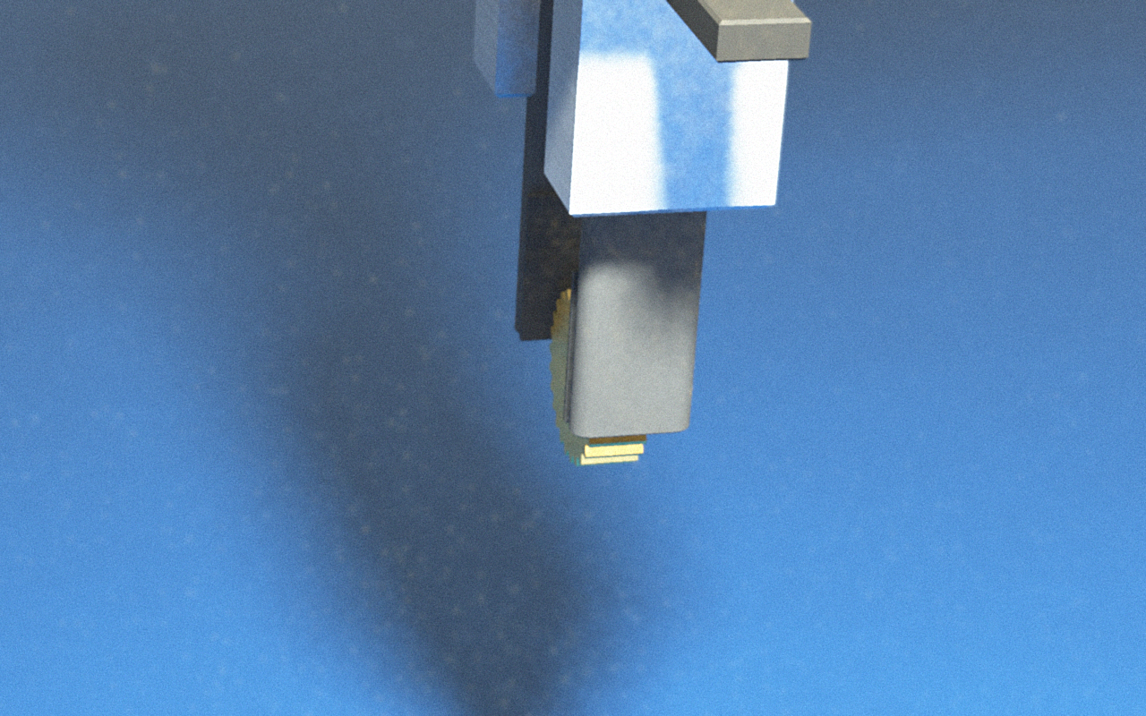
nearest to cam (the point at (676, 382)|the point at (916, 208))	The point at (676, 382).
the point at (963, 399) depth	82.6 centimeters.
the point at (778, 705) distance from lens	63.4 centimeters.
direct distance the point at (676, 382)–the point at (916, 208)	57.0 centimeters.
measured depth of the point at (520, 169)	109.1 centimeters.
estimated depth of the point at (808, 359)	86.5 centimeters.
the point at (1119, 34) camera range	129.7 centimeters.
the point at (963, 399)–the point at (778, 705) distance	21.2 centimeters.
